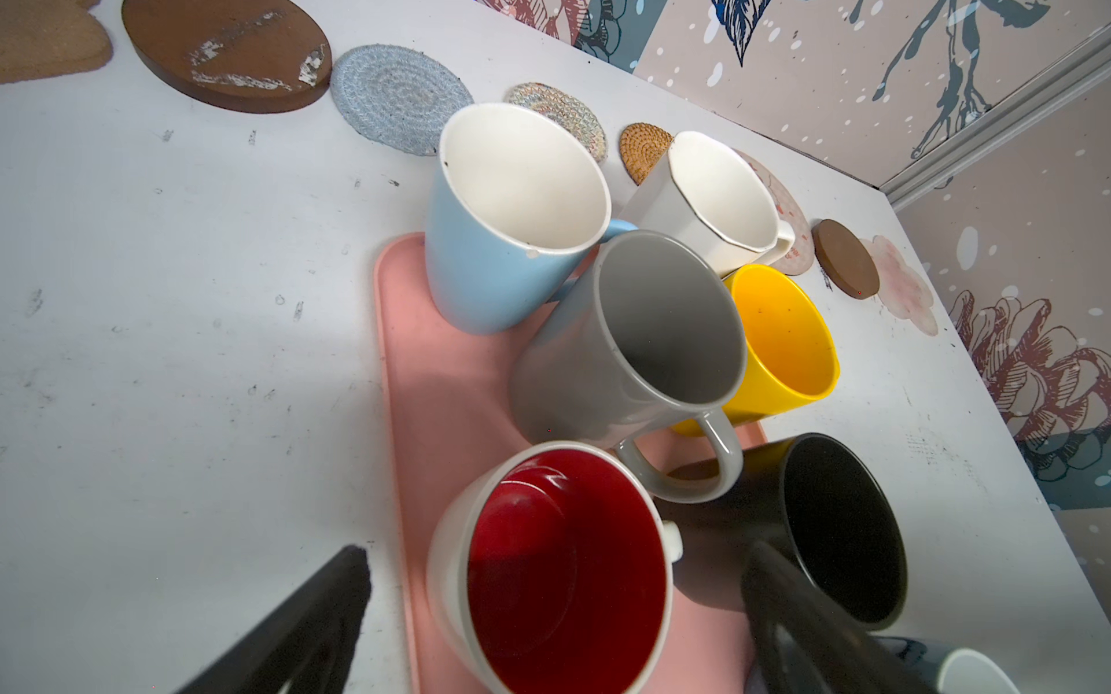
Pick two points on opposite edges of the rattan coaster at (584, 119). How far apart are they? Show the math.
Physical size ≈ 9.8 cm
Edges: (518, 85), (606, 143)
Size in pixels = √((606 − 518)² + (143 − 85)²) = 105 px
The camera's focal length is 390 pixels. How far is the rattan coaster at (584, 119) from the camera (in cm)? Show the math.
Depth = focal length × physical size / size in pixels = 390 × 9.8 / 105 = 36.4 cm
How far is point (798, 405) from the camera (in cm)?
21.2
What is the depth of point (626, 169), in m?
0.40
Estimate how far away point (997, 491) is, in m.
0.45
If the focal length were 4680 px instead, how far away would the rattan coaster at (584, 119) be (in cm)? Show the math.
Depth = focal length × physical size / size in pixels = 4680 × 9.8 / 105 = 436.8 cm
